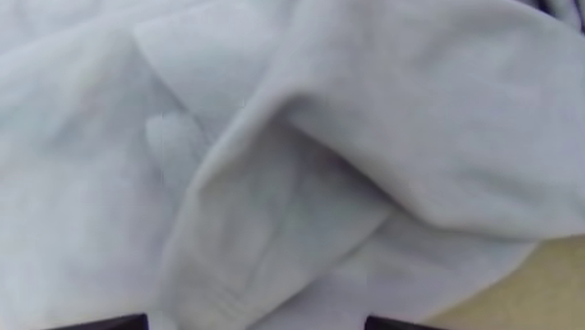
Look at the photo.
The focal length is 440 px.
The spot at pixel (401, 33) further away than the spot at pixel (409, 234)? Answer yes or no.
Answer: no
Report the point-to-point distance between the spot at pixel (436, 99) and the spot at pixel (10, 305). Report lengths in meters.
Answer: 0.169 m
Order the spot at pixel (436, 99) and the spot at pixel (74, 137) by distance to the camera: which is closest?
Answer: the spot at pixel (436, 99)
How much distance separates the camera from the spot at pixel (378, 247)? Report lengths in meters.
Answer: 0.137 m
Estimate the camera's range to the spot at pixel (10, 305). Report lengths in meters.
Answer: 0.142 m
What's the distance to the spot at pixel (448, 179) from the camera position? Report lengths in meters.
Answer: 0.120 m
